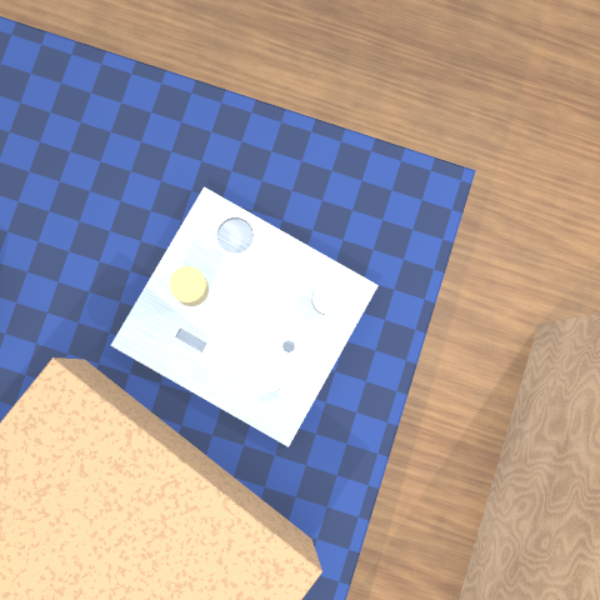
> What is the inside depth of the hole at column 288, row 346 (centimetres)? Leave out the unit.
0.8
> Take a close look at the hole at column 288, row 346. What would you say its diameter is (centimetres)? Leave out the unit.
0.9
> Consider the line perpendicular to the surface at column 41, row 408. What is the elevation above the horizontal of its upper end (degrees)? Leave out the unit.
90
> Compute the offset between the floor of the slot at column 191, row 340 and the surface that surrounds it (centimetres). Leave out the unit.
0.8
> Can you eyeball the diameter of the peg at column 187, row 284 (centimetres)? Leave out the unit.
2.5
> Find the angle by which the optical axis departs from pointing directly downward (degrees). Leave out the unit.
6
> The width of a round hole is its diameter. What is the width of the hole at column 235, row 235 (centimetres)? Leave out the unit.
2.7
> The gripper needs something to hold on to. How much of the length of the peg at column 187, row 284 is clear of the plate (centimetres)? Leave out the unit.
3.6
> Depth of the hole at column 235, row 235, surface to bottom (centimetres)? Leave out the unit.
0.8
